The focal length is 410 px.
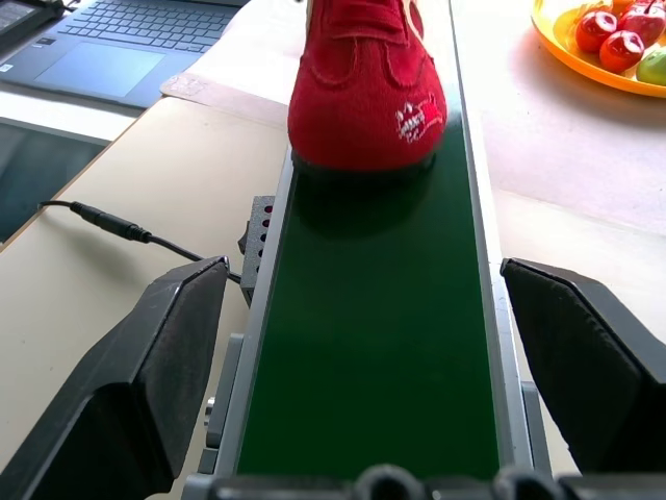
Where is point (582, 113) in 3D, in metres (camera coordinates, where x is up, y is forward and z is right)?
(0.108, 0.311, 0.191)

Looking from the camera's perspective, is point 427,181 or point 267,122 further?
point 267,122

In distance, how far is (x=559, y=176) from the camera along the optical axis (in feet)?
0.898

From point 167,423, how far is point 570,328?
73mm

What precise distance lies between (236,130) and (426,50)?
0.618 feet

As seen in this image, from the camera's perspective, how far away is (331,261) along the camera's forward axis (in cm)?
15.8

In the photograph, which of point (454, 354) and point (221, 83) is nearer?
point (454, 354)

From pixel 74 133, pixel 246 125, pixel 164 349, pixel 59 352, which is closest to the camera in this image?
pixel 164 349

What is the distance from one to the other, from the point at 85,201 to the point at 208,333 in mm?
237

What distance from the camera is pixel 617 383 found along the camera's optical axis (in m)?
0.064

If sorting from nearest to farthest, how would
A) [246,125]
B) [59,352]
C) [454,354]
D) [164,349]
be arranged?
[164,349] < [454,354] < [59,352] < [246,125]

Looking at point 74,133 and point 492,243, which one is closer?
point 492,243

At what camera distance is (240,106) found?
1.083 feet

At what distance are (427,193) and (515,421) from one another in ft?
0.309

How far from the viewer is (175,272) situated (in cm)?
8.7

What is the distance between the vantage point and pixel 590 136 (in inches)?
11.65

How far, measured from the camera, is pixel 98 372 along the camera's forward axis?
0.060 metres

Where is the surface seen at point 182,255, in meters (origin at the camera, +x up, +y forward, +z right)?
(-0.002, 0.237, -0.087)

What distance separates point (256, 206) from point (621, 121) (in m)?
0.281

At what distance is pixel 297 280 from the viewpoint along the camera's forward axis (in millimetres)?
154

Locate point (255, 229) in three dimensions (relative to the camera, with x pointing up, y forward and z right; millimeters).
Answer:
(12, 215, -41)

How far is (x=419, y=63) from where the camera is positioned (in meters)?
0.157

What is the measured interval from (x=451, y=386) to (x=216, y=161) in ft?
0.756
